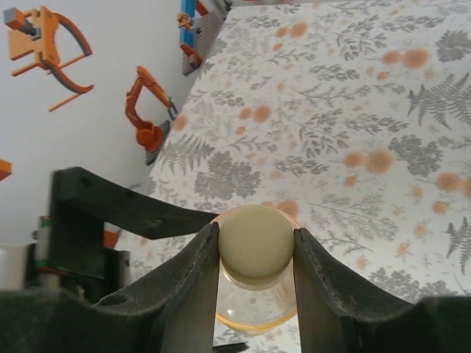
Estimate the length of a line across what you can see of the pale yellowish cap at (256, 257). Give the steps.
Real size ~ 3.2 cm
Edge pixels: (256, 205), (256, 286)
Size in the image = 286 - 205 = 81 px
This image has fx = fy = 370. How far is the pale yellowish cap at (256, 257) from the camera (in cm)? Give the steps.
Depth = focal length * real size / size in the image = 370 * 3.2 / 81 = 14.6 cm
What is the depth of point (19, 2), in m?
0.610
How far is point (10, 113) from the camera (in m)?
0.640
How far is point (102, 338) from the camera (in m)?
0.046
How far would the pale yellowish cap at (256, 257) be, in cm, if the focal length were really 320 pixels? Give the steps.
Depth = focal length * real size / size in the image = 320 * 3.2 / 81 = 12.6 cm
